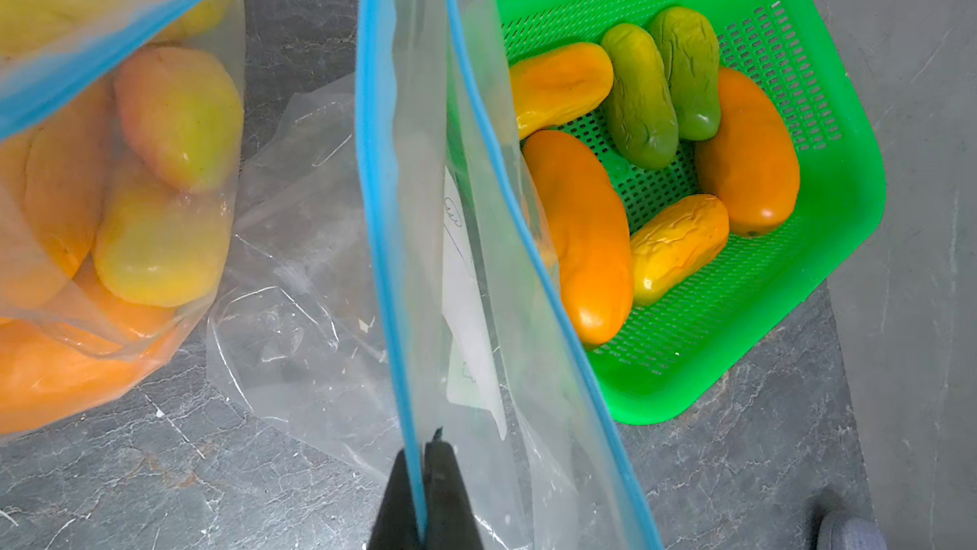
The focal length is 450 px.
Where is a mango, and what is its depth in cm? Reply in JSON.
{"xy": [160, 252], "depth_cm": 18.3}
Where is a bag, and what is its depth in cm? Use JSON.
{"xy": [13, 333], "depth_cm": 17.9}
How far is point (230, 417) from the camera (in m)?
0.27
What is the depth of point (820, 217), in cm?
38.5
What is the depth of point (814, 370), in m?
0.46
